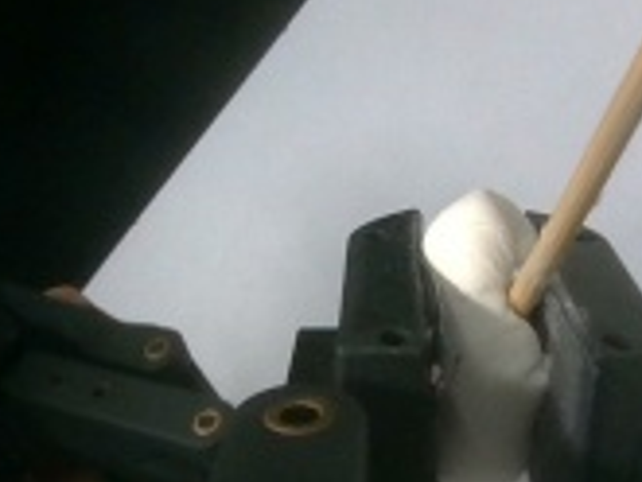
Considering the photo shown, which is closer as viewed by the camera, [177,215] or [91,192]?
[177,215]

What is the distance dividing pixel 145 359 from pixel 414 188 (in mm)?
159

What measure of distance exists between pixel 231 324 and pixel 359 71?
122 millimetres

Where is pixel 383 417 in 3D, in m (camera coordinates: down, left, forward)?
(0.016, -0.006, 0.077)

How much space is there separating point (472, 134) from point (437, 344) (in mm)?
214

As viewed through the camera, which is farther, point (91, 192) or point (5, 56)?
point (91, 192)

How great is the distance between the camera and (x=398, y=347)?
3.02 inches

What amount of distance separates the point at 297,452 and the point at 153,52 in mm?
1016

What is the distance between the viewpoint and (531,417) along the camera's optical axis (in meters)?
0.090

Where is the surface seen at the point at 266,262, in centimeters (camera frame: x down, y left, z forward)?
(0.9, 2.1, 34.4)

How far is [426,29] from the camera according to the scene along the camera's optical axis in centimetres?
34.7

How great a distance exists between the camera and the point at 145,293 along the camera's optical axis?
0.407 meters

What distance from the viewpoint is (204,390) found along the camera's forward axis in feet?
0.521

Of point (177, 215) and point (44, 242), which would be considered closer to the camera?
point (177, 215)

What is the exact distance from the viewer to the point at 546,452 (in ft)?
0.288

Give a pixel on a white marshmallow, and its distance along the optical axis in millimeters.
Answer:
(480, 359), 88 millimeters

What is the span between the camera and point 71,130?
103.1cm

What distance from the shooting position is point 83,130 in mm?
1036
